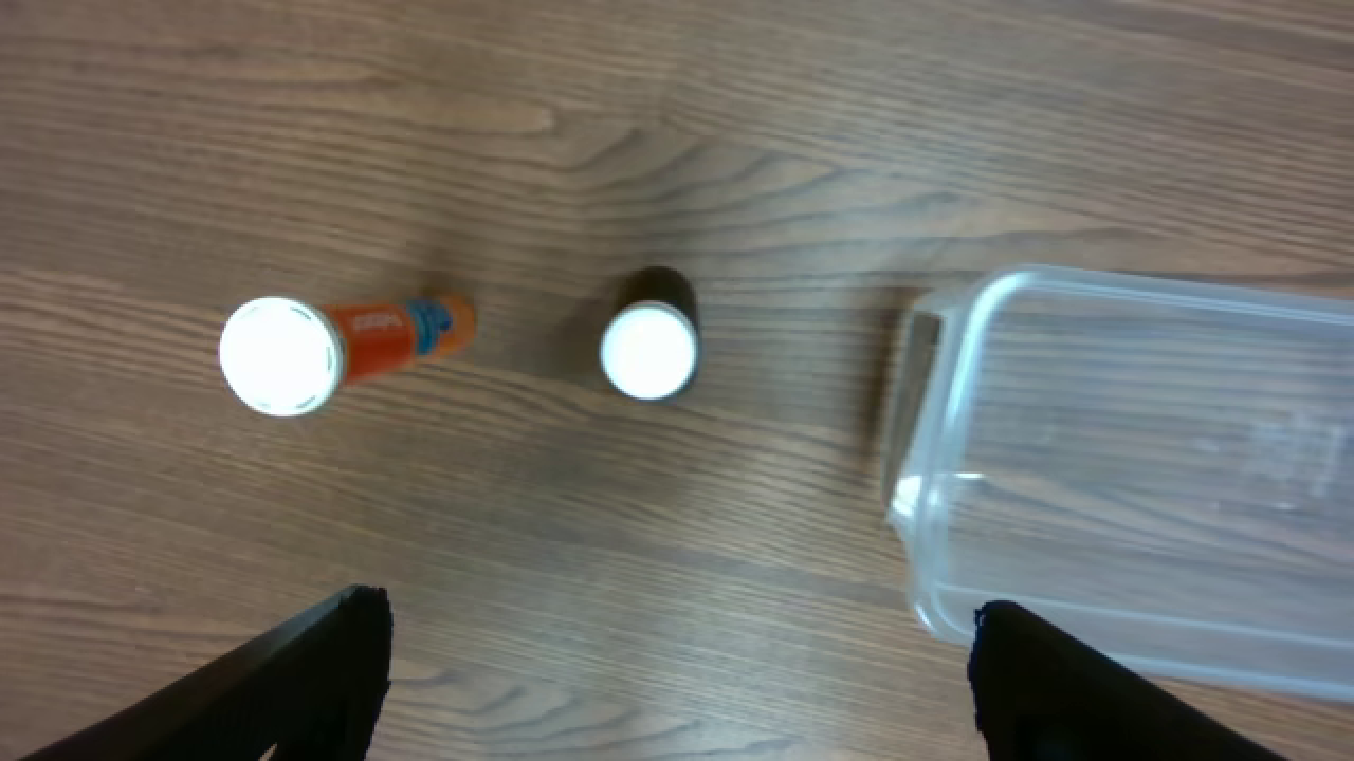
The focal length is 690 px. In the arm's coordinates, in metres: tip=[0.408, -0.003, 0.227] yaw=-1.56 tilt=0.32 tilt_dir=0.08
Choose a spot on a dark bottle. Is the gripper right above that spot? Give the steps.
Dark bottle: pixel (648, 347)
Where the gripper would land: (687, 386)
Gap right in the picture ~ -0.012 m
Gap up in the picture ~ 0.028 m
Picture right, in the arm's axes = (cos(yaw), sin(yaw)) = (cos(-1.56), sin(-1.56)) = (0.011, -1.000)
Picture up, in the arm's axes = (-sin(yaw), cos(yaw)) = (1.000, 0.011)
Move = gap right * picture right + gap up * picture up = -0.012 * (0.011, -1.000) + 0.028 * (1.000, 0.011) = (0.028, 0.012) m
Goal = tip + move = (0.408, -0.003) + (0.028, 0.012) = (0.436, 0.009) m
Distance to move = sqrt(0.028**2 + 0.012**2) = 0.030 m
Lined up (within 0.02 m)? 0.030 >= 0.02, so no
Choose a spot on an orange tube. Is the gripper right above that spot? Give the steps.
Orange tube: pixel (318, 347)
Where the gripper would land: (687, 386)
Gap right in the picture ~ -0.104 m
Gap up in the picture ~ 0.029 m
Picture right, in the arm's axes = (cos(yaw), sin(yaw)) = (cos(-1.56), sin(-1.56)) = (0.011, -1.000)
Picture up, in the arm's axes = (-sin(yaw), cos(yaw)) = (1.000, 0.011)
Move = gap right * picture right + gap up * picture up = -0.104 * (0.011, -1.000) + 0.029 * (1.000, 0.011) = (0.028, 0.104) m
Goal = tip + move = (0.408, -0.003) + (0.028, 0.104) = (0.436, 0.101) m
Distance to move = sqrt(0.028**2 + 0.104**2) = 0.108 m
Lined up (within 0.02 m)? 0.108 >= 0.02, so no
